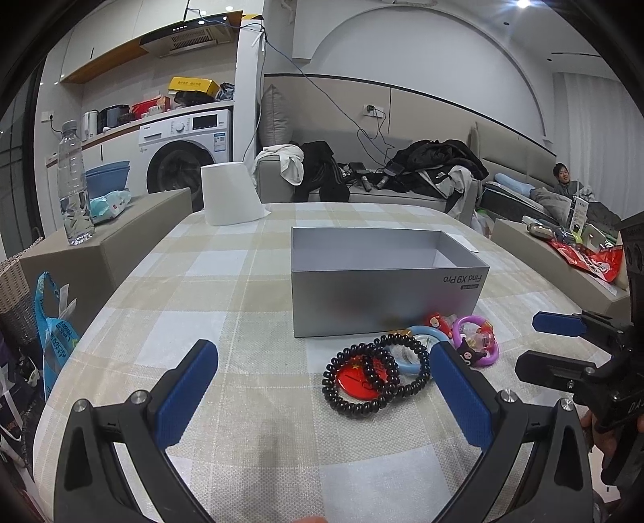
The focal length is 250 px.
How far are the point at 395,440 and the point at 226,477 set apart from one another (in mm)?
102

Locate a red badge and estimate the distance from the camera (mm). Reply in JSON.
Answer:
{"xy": [358, 380], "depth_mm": 159}

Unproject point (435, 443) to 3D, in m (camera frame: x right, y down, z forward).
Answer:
(0.071, 0.106, 0.117)

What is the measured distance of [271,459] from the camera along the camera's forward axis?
0.110m

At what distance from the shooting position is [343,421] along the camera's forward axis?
136 millimetres

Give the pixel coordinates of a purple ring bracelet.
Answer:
[477,342]

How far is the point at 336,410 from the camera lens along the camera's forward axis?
0.140 metres

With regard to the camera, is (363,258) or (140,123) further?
(140,123)

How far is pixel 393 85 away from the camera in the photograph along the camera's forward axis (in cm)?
152.3

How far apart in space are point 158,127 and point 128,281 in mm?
1331

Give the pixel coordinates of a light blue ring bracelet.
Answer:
(408, 368)

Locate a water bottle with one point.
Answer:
(75,185)

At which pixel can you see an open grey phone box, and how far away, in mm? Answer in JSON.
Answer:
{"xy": [387, 298], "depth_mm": 193}

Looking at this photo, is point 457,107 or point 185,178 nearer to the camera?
point 185,178

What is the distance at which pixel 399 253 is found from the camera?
0.931ft

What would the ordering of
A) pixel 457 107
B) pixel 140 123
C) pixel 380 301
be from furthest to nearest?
pixel 457 107
pixel 140 123
pixel 380 301

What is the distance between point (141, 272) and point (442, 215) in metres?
0.691

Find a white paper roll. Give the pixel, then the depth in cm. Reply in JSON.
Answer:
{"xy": [230, 193], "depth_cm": 42.9}

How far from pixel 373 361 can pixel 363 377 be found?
0.059 feet

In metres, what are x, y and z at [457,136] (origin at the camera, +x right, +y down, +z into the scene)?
(1.229, -1.254, 1.745)

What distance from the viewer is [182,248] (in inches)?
13.92

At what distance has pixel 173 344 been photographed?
7.11 inches

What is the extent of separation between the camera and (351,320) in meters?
0.200
